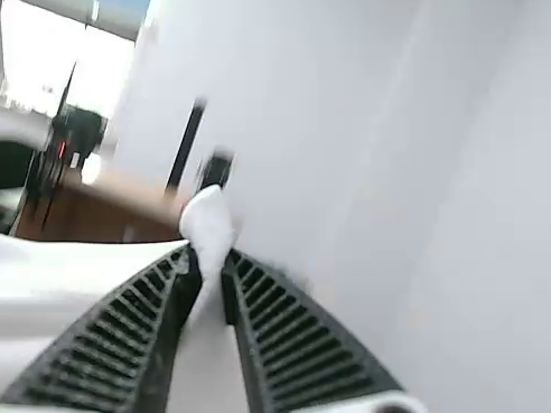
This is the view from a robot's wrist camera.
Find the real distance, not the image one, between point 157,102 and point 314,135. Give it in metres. 0.53m
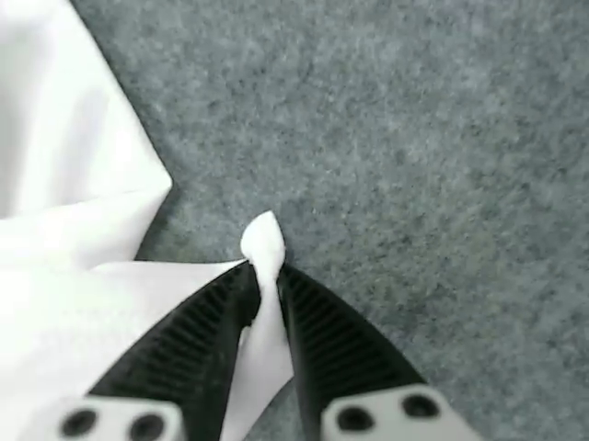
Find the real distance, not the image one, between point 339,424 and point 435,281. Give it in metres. 0.08m
